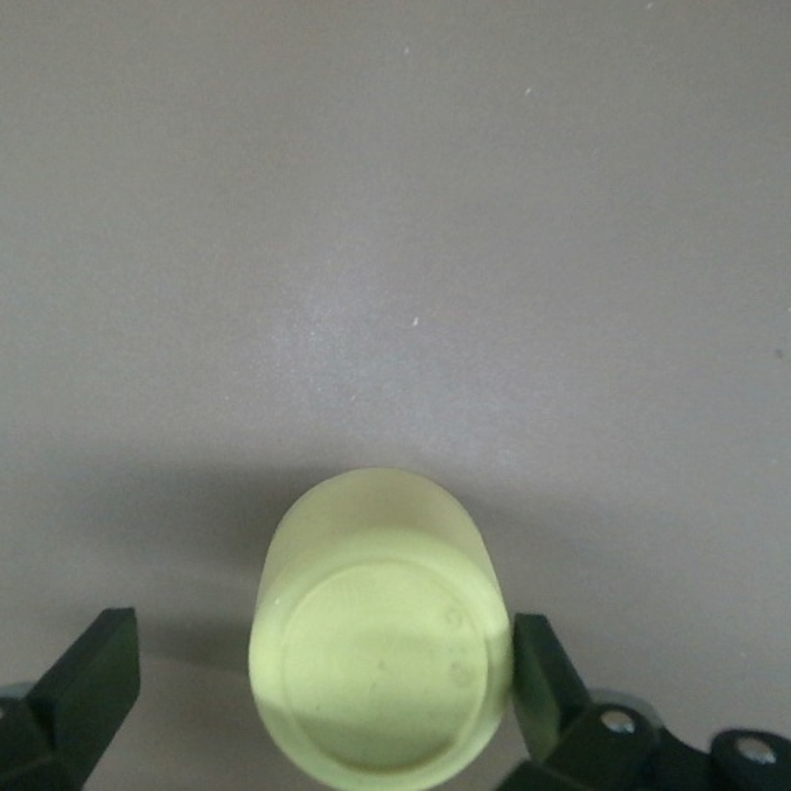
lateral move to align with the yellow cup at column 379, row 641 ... 1.2 cm to the right
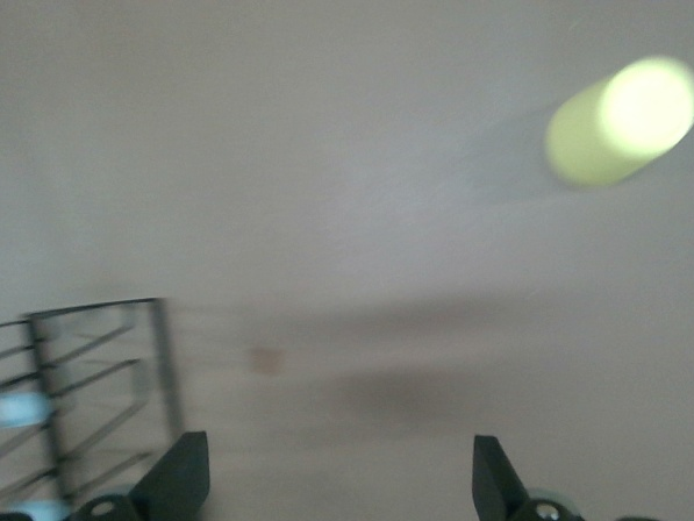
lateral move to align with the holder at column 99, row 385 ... 24.4 cm to the left
